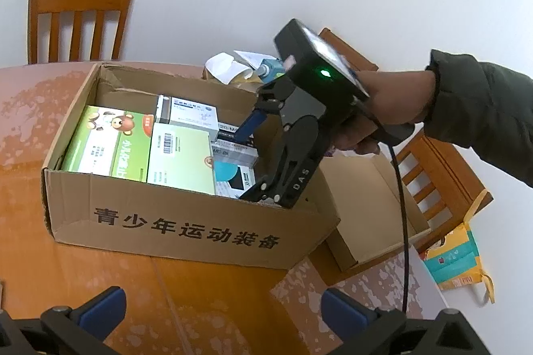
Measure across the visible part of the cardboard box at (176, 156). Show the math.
Actual span: about 6.6 cm
Opposite edges: (149, 153), (212, 162)
Apparent span = sqrt((212 - 149)^2 + (162 - 153)^2) = 64 px
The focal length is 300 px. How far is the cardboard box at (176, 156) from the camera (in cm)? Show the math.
Distance from the camera = focal length * actual span / apparent span = 300 * 6.6 / 64 = 30.9 cm
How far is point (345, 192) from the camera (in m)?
0.501
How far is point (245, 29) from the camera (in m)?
1.103
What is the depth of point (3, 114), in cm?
34.8
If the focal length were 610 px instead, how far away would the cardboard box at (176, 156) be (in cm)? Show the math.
Distance from the camera = focal length * actual span / apparent span = 610 * 6.6 / 64 = 62.9 cm
